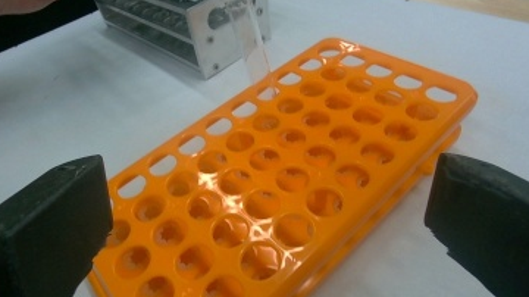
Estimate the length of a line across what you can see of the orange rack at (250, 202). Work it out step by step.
Real span ≈ 12.7 cm
Opposite edges: (222, 105), (333, 268)
Apparent span = √((333 − 222)² + (268 − 105)²) = 197 px
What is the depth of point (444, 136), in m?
0.19
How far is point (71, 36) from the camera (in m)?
0.47
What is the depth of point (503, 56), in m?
0.29
